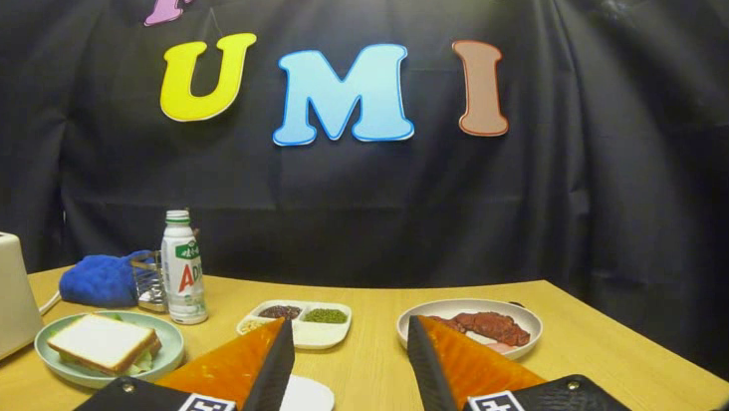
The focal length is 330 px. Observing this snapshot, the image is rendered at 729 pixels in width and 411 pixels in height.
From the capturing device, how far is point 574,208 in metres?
0.759

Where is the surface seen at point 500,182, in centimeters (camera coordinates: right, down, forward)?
(35.4, -6.7, 79.7)

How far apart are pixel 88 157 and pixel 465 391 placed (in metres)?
1.251

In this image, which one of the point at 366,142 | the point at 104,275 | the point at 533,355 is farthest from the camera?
the point at 366,142

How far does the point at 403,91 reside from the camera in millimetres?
793

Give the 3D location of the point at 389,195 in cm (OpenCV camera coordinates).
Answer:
(6.2, -2.9, 79.6)

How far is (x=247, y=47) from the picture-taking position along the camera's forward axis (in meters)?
0.810

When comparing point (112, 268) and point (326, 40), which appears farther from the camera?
point (326, 40)

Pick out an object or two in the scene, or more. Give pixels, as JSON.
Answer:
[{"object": "round green plate", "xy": [57, 359]}]

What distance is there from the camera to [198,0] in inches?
32.43

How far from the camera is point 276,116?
31.57 inches

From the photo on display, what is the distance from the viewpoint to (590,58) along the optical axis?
27.70 inches

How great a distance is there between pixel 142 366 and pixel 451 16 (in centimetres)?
111.7

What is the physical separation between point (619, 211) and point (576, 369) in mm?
611

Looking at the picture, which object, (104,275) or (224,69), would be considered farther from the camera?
(224,69)

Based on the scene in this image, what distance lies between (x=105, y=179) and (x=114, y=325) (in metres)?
0.812

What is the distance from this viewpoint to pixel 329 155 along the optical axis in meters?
0.796

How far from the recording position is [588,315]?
0.433 meters
